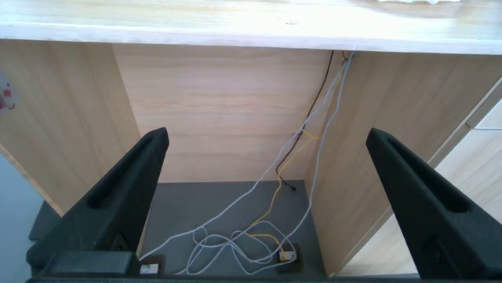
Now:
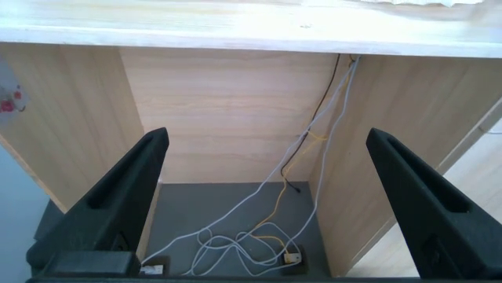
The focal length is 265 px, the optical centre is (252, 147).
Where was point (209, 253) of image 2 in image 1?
[204, 252]
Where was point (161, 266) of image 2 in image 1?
[156, 265]
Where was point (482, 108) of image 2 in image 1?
[469, 104]
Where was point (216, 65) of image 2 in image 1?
[210, 64]
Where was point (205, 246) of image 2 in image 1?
[200, 245]
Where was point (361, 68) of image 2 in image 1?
[353, 66]
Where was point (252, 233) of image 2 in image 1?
[247, 232]
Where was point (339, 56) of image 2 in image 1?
[332, 54]
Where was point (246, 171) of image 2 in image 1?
[242, 170]
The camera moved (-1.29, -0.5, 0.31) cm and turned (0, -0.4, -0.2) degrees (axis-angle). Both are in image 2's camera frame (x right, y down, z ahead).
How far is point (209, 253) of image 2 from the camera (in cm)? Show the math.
In image 1: (204, 252)
Lens distortion: small
Corrected for the turn = (204, 252) rotated by (0, 0.4, 0.2) degrees = (206, 252)
Disparity in x = 206 - 209 = -3 px, too small to triangulate
Estimated depth ≈ 106.6 cm
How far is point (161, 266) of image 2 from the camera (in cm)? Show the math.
In image 1: (156, 265)
Lens distortion: small
Corrected for the turn = (156, 265) rotated by (0, 0.4, 0.2) degrees = (158, 264)
Disparity in x = 158 - 161 = -3 px, too small to triangulate
Estimated depth ≈ 102.2 cm
